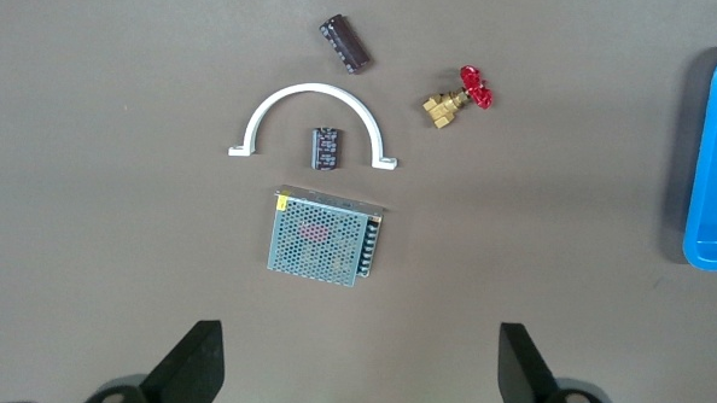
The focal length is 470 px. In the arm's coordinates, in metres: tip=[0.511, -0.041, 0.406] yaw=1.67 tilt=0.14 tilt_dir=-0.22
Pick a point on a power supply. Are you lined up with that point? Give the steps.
Power supply: at (326, 235)
Where the gripper would land: (396, 147)
Gap right in the picture ~ -0.084 m
Gap up in the picture ~ -0.101 m
Picture right, in the arm's axes = (cos(yaw), sin(yaw)) = (cos(1.67), sin(1.67)) = (-0.099, 0.995)
Picture up, in the arm's axes = (-sin(yaw), cos(yaw)) = (-0.995, -0.099)
Move = gap right * picture right + gap up * picture up = -0.084 * (-0.099, 0.995) + (-0.101) * (-0.995, -0.099) = (0.109, -0.074) m
Target = tip + move = (0.511, -0.041) + (0.109, -0.074) = (0.620, -0.115) m
Distance to move = sqrt(0.109**2 + (-0.074)**2) = 0.132 m
Lined up (within 0.02 m)? 0.132 >= 0.02, so no
